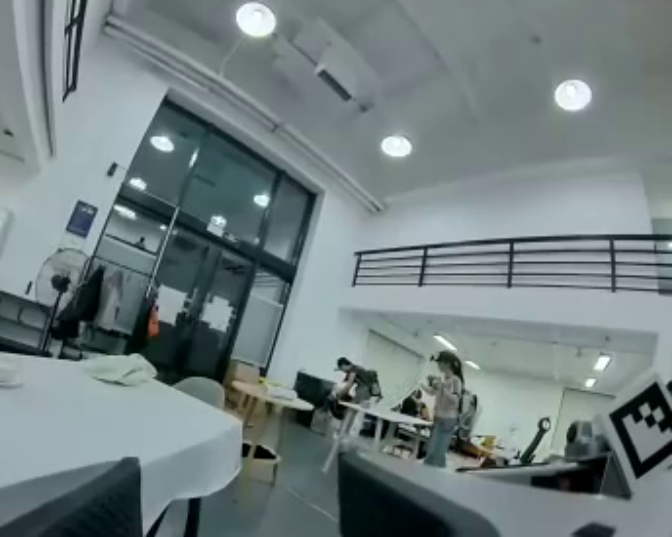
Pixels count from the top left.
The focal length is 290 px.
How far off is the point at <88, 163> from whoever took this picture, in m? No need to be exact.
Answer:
Approximately 2.94 metres.
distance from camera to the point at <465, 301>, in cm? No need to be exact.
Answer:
It's 481 centimetres away.
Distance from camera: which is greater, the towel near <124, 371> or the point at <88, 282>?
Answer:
The point at <88, 282> is farther.
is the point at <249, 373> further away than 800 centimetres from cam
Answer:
no
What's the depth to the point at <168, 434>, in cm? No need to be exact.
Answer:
Around 54 centimetres.
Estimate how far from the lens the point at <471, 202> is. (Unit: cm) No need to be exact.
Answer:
Approximately 553 centimetres.
